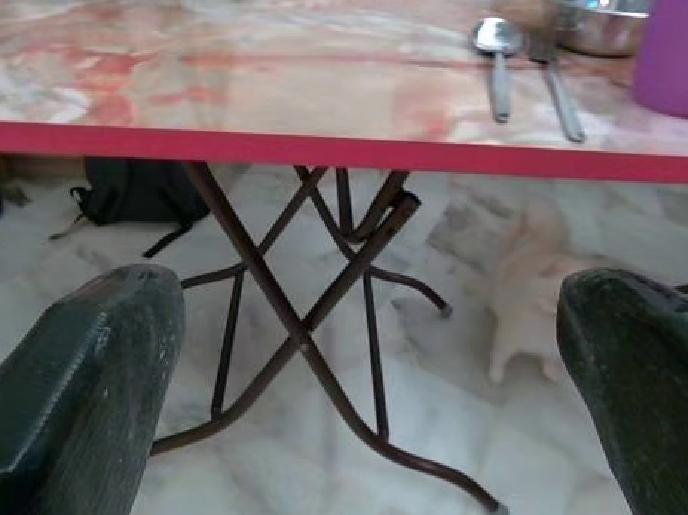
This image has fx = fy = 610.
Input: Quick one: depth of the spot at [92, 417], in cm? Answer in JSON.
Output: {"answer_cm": 6.5}
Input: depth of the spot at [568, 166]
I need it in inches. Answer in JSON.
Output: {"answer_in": 13.9}
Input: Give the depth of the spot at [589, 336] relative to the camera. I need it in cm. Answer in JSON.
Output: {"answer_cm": 9.3}
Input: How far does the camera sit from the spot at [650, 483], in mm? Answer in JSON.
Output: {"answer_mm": 78}
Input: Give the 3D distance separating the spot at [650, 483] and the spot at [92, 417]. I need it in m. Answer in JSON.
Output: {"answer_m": 0.068}
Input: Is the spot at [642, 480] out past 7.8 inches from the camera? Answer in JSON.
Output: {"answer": false}
